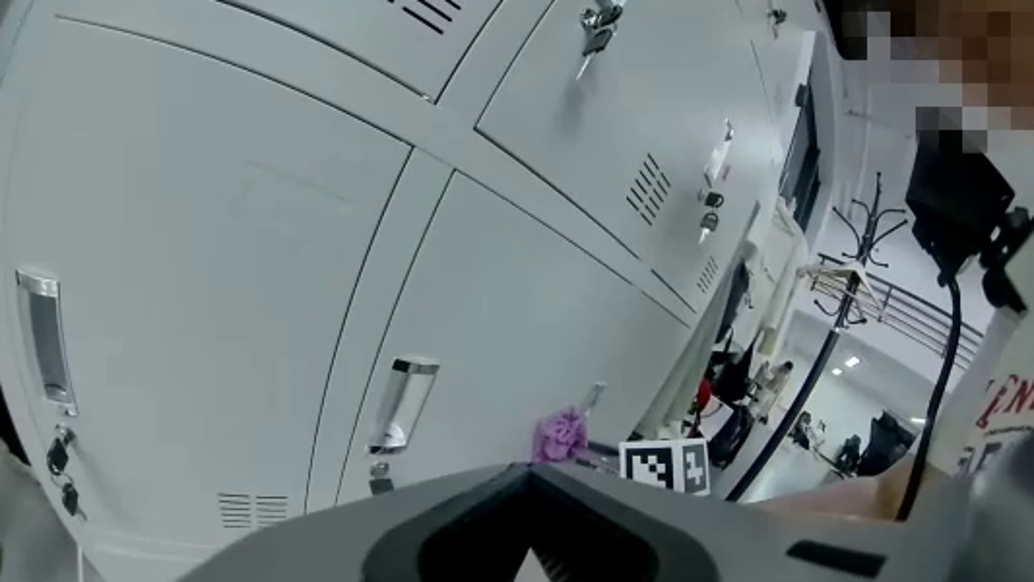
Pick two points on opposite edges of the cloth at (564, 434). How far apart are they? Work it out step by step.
Real size ≈ 7.2 cm
Edge pixels: (534, 434), (586, 434)
Size in the image = 586 - 534 = 52 px
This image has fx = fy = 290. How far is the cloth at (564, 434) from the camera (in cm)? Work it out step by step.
Depth = focal length · real size / size in the image = 290 · 7.2 / 52 = 40.2 cm
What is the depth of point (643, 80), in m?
0.23
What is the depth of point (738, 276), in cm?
103.6
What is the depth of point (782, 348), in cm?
462.2
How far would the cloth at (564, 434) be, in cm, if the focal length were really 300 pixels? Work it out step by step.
Depth = focal length · real size / size in the image = 300 · 7.2 / 52 = 41.5 cm
